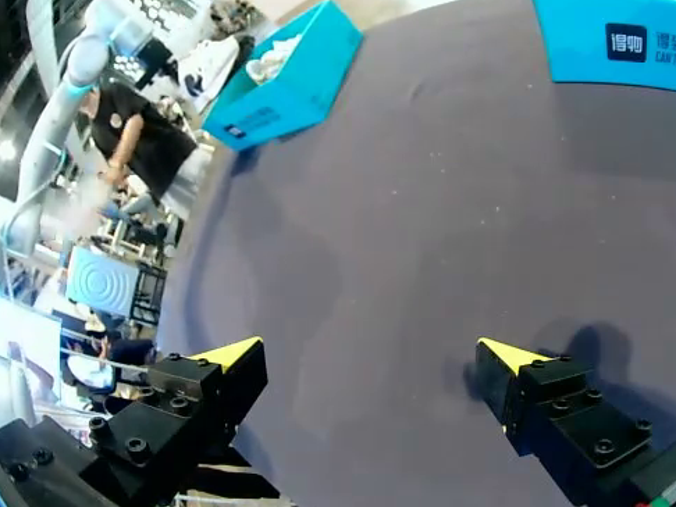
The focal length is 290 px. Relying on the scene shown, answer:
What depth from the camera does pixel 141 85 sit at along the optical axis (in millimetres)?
472

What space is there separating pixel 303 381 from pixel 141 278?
3324 mm

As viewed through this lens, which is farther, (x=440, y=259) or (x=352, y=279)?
(x=352, y=279)

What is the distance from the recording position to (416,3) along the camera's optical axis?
193.6 cm

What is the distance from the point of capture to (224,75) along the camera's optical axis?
1.411ft

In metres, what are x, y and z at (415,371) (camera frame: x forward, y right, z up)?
(0.281, 0.078, -0.125)

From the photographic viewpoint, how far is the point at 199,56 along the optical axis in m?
0.430

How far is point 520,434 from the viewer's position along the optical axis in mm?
62

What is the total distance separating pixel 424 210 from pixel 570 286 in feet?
0.615

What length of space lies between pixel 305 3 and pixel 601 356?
6.435 m

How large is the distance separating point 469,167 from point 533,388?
0.301m

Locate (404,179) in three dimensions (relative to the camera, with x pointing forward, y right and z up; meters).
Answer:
(0.365, 0.085, 0.096)

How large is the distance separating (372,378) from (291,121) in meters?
0.503

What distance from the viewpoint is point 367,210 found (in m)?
0.388

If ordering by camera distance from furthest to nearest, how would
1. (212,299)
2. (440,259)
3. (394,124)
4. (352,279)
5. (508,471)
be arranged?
(212,299)
(394,124)
(352,279)
(440,259)
(508,471)

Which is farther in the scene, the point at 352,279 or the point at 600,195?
the point at 352,279

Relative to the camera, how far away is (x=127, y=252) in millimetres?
4073

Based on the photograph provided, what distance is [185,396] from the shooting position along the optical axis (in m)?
0.068

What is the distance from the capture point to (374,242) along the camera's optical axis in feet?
1.198

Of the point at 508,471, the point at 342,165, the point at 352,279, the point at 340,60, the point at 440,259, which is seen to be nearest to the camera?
the point at 508,471

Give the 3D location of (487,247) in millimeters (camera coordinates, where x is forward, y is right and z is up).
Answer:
(269, 151, 4)

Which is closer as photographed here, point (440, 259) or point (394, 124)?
point (440, 259)

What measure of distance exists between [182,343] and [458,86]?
81.9cm
